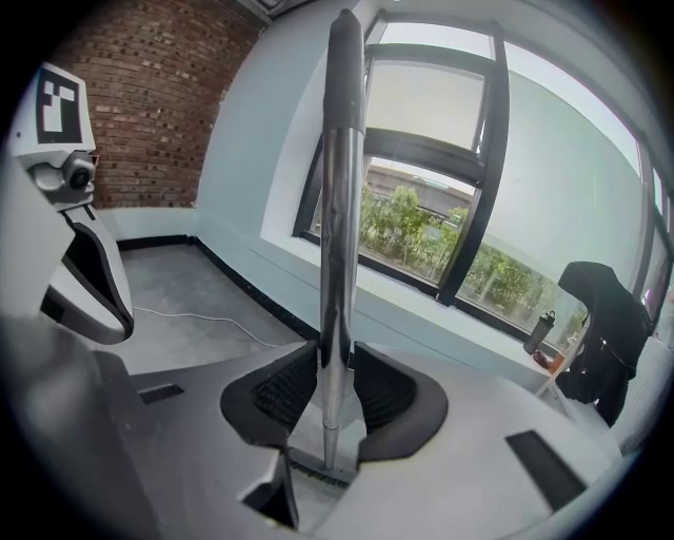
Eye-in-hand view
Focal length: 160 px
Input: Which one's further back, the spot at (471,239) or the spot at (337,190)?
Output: The spot at (471,239).
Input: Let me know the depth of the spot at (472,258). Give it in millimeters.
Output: 572 millimeters.
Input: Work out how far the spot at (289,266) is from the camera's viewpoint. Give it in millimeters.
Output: 703 millimeters.
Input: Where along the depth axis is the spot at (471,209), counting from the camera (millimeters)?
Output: 595 millimeters.
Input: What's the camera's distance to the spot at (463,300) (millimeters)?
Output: 657 millimeters.
